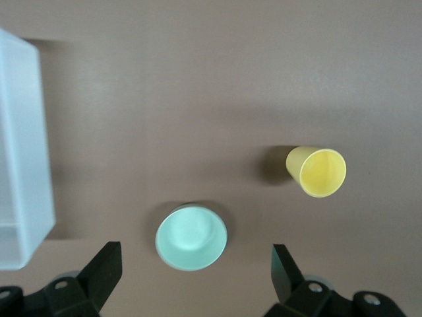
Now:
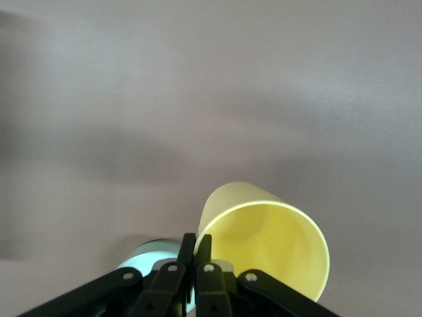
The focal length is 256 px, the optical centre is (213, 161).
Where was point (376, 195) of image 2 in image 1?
[351, 141]
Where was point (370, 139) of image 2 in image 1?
[338, 97]
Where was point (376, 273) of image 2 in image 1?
[364, 205]
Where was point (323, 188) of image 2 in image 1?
[309, 141]
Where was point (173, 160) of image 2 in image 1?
[190, 136]
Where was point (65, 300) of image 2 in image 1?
on the gripper
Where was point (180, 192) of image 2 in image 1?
[199, 160]
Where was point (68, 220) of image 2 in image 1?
[115, 197]
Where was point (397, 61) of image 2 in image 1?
[346, 35]
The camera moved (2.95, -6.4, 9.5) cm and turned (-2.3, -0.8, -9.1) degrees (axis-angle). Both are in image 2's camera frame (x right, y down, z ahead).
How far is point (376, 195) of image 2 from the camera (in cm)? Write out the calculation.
In image 1: (351, 141)
Lens distortion: small
Corrected for the turn = (351, 141) rotated by (2.3, 0.8, 9.1) degrees = (358, 153)
Shift in y = 153 - 195 = -42 px
Pixels from centre = 153 - 161 = -8 px
Depth = (focal length * move down - pixels from centre * move ahead) / shift = (256 * (-6.4) - (-8) * 9.5) / (-42) = (-1638.4 - (-76)) / (-42) = -1562.4 / (-42) = 37.2 cm
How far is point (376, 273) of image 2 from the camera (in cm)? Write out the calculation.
In image 1: (364, 205)
Lens distortion: small
Corrected for the turn = (364, 205) rotated by (2.3, 0.8, 9.1) degrees = (360, 218)
Shift in y = 218 - 273 = -55 px
Pixels from centre = 218 - 161 = 57 px
Depth = (focal length * move down - pixels from centre * move ahead) / shift = (256 * (-6.4) - 57 * 9.5) / (-55) = (-1638.4 - 541.5) / (-55) = -2179.9 / (-55) = 39.6 cm
